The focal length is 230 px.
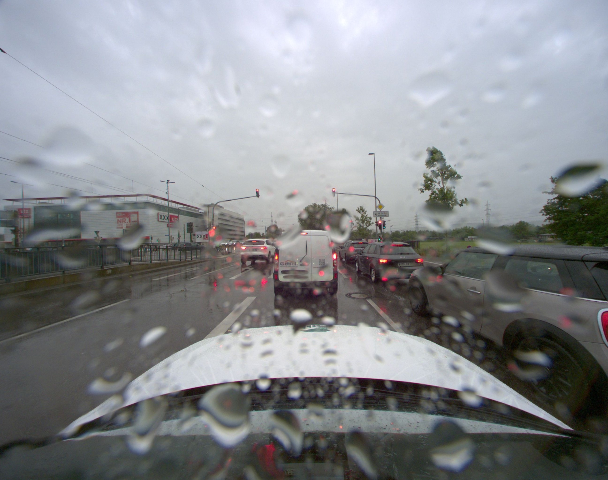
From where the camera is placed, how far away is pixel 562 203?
1179 inches

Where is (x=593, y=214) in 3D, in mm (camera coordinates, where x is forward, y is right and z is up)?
(28420, 35625, 2979)

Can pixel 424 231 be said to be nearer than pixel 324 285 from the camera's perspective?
No

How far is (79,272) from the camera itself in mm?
8418

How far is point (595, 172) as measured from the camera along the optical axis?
97.9 ft

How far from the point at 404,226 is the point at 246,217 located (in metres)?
15.6

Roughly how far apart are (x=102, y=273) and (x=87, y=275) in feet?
2.26

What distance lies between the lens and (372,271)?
797 centimetres

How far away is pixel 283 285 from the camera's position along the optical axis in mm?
5790

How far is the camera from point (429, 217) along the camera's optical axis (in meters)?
17.5

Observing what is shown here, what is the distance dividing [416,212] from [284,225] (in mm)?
19611

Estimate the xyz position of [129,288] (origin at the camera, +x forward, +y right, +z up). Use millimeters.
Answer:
(10622, -8335, -2297)

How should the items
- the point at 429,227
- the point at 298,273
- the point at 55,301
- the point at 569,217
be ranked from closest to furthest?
the point at 298,273, the point at 55,301, the point at 429,227, the point at 569,217

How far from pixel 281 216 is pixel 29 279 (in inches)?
310

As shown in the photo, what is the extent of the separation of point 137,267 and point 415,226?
21842mm

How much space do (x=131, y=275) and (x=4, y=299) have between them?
417 cm

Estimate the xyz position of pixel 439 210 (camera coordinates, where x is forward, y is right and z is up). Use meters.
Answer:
(16.29, 9.40, 2.02)

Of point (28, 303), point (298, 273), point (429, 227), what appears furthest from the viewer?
point (429, 227)

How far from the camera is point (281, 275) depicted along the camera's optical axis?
231 inches

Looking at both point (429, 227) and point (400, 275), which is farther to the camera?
point (429, 227)

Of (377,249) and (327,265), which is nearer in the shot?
(327,265)

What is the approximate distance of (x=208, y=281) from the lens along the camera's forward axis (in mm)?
22640

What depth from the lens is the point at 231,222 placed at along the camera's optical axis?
14.1 m
